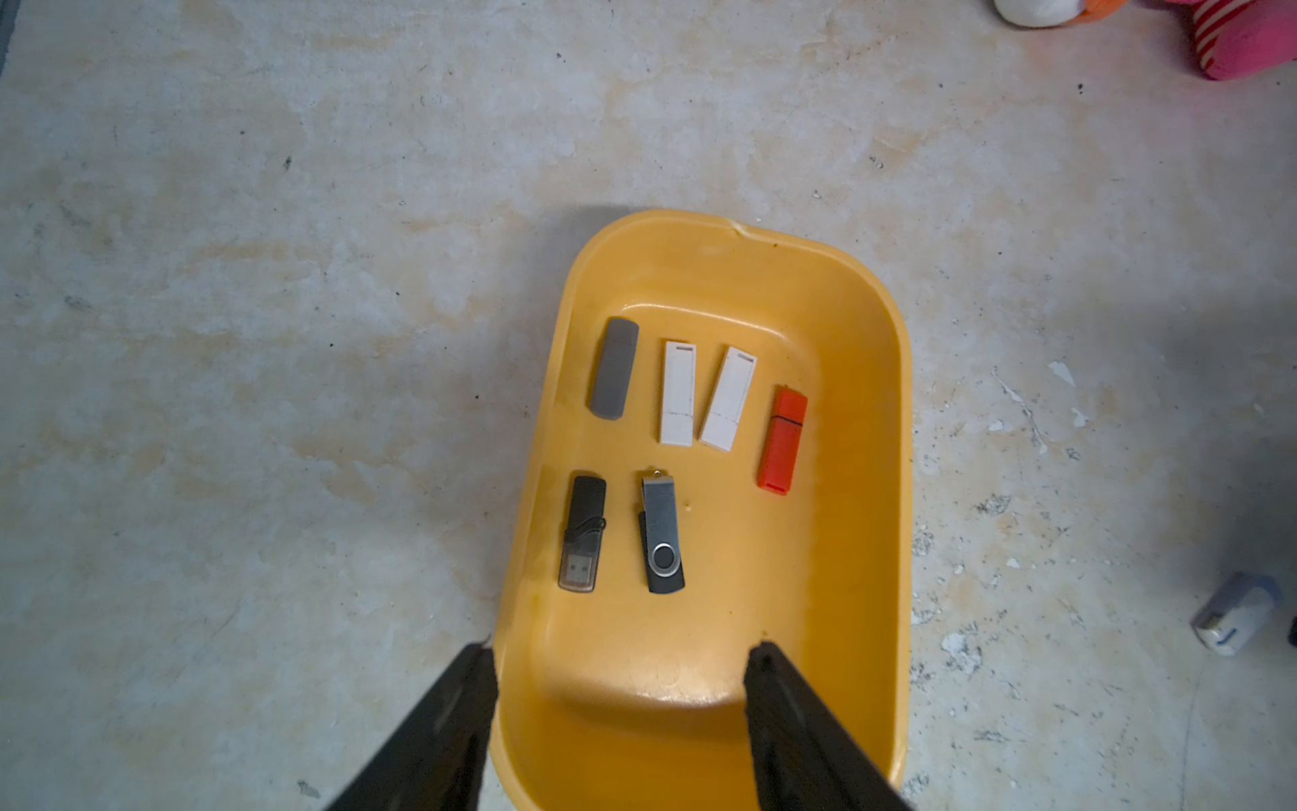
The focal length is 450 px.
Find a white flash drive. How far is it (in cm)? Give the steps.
Pixel: (740, 364)
Edge pixels: (714, 447), (742, 351)
Span in pixels = sqrt((742 - 714)^2 + (447 - 351)^2) = 100 px
Physical span: about 5.6 cm
Distance from the camera = focal length * physical span / span in pixels = 450 * 5.6 / 100 = 25.2 cm
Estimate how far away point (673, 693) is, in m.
0.227
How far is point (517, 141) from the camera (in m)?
0.291
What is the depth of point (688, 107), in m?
0.310
